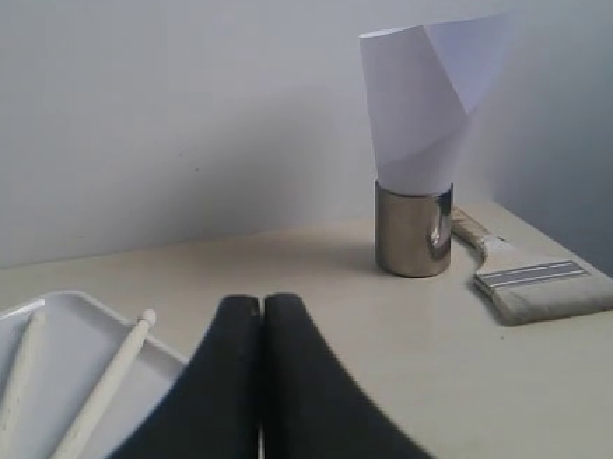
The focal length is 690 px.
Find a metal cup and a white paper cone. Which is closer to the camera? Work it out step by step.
Metal cup: pixel (414, 227), depth ≈ 60.6 cm
White paper cone: pixel (426, 104), depth ≈ 54.0 cm
Compare the depths: 54.0 < 60.6
Answer: white paper cone
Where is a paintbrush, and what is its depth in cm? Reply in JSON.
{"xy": [531, 280], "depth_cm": 58.3}
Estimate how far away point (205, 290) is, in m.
0.623
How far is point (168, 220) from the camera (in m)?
0.704
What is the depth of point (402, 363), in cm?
50.7
